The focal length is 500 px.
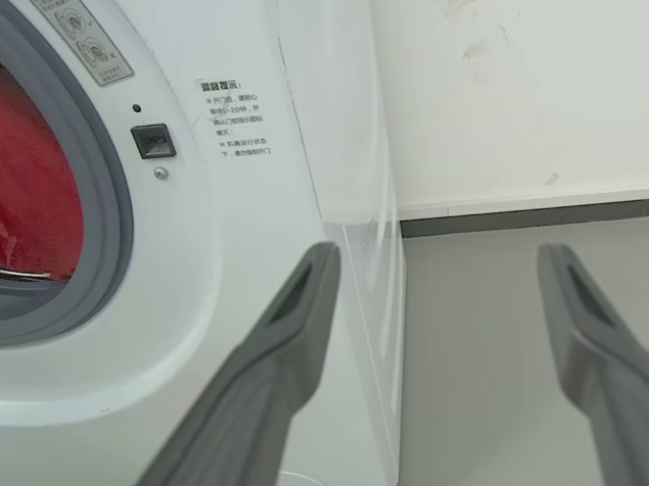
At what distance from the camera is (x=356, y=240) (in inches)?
17.89

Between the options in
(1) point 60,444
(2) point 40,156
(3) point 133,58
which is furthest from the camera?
(1) point 60,444

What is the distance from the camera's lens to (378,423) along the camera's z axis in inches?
19.26

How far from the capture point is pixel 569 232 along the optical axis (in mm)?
942

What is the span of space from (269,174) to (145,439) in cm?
32.1

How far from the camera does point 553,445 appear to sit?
23.66 inches

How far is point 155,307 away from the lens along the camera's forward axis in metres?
0.444

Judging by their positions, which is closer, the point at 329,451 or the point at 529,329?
the point at 329,451

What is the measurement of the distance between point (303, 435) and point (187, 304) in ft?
0.544

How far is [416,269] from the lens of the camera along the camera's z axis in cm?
97.2

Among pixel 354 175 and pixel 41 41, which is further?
pixel 354 175

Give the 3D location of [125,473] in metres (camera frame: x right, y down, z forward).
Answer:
(-0.196, 0.230, 0.555)

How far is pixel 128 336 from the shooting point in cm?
46.8

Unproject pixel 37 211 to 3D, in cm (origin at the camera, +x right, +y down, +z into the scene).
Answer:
(-22.2, -2.5, 44.6)

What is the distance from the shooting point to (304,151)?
322 millimetres

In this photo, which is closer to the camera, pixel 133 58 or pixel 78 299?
pixel 133 58

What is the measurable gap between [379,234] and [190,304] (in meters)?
0.272

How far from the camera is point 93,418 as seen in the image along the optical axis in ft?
1.656

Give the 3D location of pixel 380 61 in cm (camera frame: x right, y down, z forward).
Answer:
(9.6, -31.4, 86.2)

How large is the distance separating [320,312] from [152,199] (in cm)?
31.0

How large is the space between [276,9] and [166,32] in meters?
0.060

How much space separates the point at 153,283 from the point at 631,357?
39.7 centimetres

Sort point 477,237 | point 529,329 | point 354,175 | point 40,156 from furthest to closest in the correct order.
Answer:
point 477,237 → point 529,329 → point 354,175 → point 40,156
